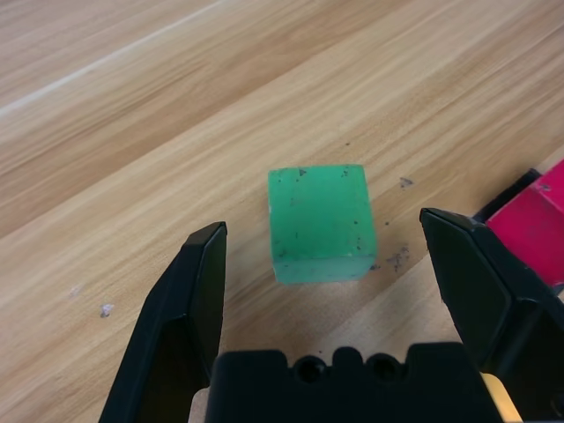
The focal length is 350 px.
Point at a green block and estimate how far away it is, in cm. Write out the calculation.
Location: (322, 225)
Edge pixels: (271, 227), (372, 221)
Size in the image = sqrt((372 - 271)^2 + (227 - 221)^2) = 101 px
Real size ≈ 3.9 cm
Distance from the camera = focal length * real size / size in the image = 350 * 3.9 / 101 = 13.5 cm
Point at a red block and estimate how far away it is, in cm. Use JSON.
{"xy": [527, 224], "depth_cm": 14.9}
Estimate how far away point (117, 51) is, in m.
0.234
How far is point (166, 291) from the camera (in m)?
0.084
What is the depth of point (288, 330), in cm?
15.5
